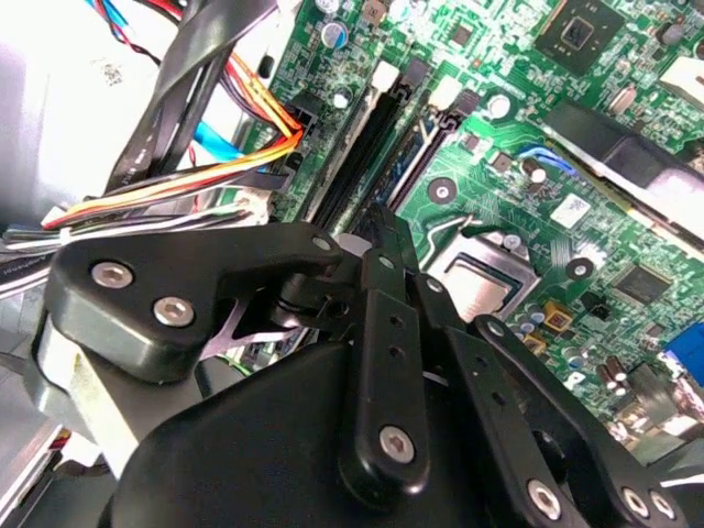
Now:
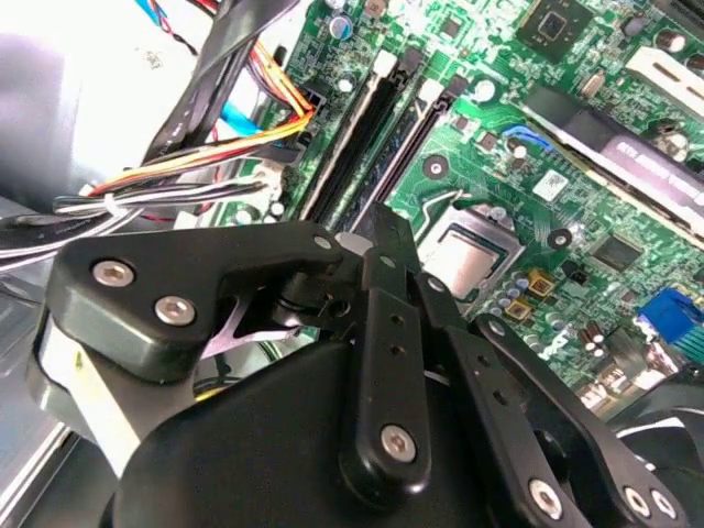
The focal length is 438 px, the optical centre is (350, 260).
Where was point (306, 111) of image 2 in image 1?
[294, 131]
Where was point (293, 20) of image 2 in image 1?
[280, 26]
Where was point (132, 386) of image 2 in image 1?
on the gripper
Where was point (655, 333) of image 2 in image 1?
[682, 370]
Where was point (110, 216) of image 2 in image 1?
hidden
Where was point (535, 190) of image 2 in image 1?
[553, 216]
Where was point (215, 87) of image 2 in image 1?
[185, 106]
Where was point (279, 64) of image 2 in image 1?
[265, 76]
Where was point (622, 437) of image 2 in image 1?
hidden
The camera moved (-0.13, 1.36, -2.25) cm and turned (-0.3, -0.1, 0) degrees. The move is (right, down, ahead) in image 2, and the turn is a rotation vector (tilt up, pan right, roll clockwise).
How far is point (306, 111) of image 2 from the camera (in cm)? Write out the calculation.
Match in image 1: (294, 131)
Lens distortion: small
With the camera's turn undone = (294, 131) rotated by (0.3, 0.1, 0) degrees = (295, 129)
Parallax in y = 129 - 111 = 18 px
Pixels from centre = 129 - 260 = -131 px
Depth = (focal length * move down - pixels from centre * move ahead) / parallax = (438 * 1.36 - (-131) * (-2.25)) / 18 = (595.68 - 294.75) / 18 = 300.93 / 18 = 16.7 cm
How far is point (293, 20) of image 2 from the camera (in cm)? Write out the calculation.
Match in image 1: (280, 26)
Lens distortion: small
With the camera's turn undone = (280, 26) rotated by (0.3, 0.1, 0) degrees = (281, 23)
Parallax in x = 281 - 293 = -12 px
Pixels from centre = 281 - 350 = -69 px
Depth = (focal length * move right - pixels from centre * move ahead) / parallax = (438 * (-0.13) - (-69) * (-2.25)) / (-12) = (-56.94 - 155.25) / (-12) = -212.19 / (-12) = 17.7 cm
